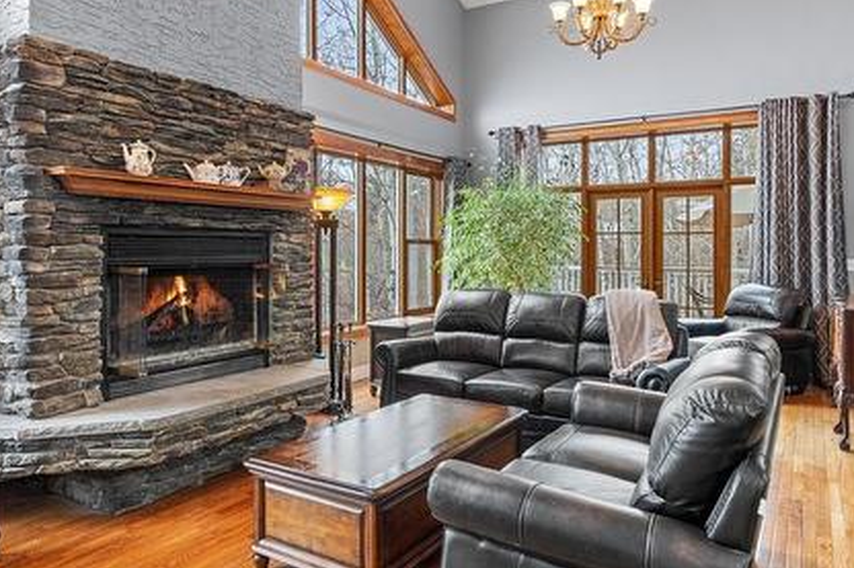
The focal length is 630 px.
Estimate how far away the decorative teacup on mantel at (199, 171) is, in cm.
394.0
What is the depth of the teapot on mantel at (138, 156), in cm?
356.1
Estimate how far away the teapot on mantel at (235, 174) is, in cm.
412.1
